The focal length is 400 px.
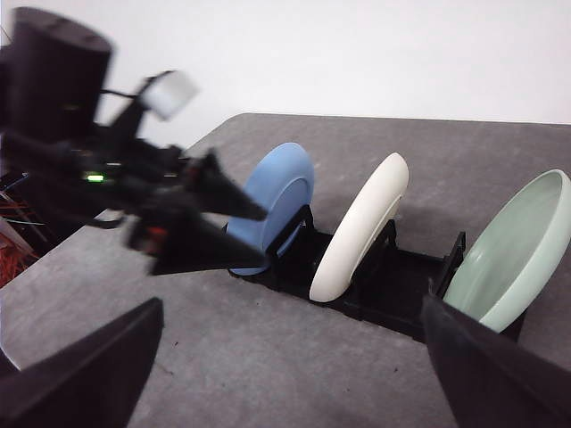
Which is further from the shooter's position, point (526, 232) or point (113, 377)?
point (526, 232)

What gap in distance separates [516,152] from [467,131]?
10.7 cm

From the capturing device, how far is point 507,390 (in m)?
0.08

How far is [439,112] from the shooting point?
796 millimetres

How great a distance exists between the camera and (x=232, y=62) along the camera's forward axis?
1.03 meters

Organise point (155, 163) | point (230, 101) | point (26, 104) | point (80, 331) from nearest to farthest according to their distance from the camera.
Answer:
point (26, 104) → point (155, 163) → point (80, 331) → point (230, 101)

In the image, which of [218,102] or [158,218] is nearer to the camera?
[158,218]

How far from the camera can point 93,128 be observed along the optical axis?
0.996ft

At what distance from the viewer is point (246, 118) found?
1.11 m

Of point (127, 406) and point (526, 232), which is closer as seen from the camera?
point (127, 406)

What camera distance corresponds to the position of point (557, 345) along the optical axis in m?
0.41

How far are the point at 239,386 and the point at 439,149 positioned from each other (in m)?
0.52

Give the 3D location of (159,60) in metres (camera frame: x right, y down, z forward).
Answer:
(-0.396, -0.452, 1.199)

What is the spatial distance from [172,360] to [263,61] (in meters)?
0.71

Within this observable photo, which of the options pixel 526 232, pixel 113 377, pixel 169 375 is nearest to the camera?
pixel 113 377

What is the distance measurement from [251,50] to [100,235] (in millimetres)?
545

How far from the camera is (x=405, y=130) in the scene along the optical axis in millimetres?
808

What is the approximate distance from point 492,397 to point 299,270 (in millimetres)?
494

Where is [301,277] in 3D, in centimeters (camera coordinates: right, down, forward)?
(1.1, 9.2, 56.8)

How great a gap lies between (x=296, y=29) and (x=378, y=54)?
192 mm

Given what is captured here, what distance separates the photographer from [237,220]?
0.47 metres

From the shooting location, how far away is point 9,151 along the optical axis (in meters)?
0.29

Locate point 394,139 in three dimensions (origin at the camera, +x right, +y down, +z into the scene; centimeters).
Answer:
(20.0, -14.5, 79.6)
